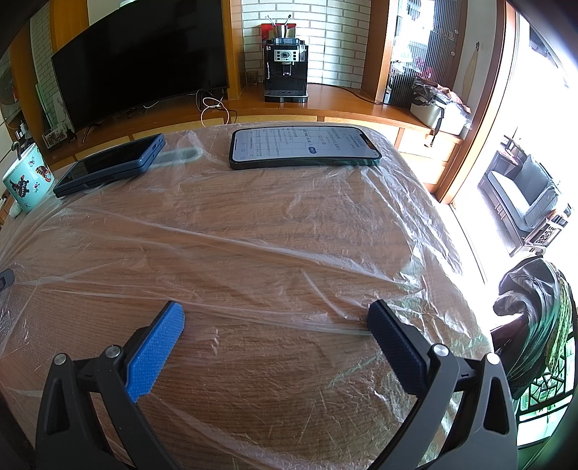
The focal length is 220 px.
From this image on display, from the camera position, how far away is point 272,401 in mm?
85

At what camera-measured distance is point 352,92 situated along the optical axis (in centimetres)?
115.3

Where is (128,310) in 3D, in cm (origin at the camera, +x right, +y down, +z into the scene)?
(-9.1, 4.1, 10.8)

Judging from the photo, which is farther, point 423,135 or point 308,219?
point 423,135

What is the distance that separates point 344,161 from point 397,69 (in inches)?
54.85

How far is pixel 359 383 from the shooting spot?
0.291 ft

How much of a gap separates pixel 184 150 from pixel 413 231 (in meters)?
0.22

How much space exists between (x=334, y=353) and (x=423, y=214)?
13.1cm

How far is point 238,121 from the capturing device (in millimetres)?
956

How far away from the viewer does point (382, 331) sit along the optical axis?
0.09m

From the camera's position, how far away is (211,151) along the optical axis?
19.8 centimetres

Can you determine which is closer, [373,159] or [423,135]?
[373,159]

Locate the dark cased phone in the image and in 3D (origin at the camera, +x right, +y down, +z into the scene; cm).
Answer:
(108,165), at (-18.0, -8.3, 17.5)

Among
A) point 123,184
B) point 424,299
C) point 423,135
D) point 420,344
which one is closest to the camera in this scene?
point 420,344

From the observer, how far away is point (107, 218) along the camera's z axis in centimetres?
15.1

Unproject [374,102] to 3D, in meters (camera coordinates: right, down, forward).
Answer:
(0.581, -0.851, 1.058)

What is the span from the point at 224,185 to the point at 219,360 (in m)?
0.13

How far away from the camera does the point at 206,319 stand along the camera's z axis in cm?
10.9
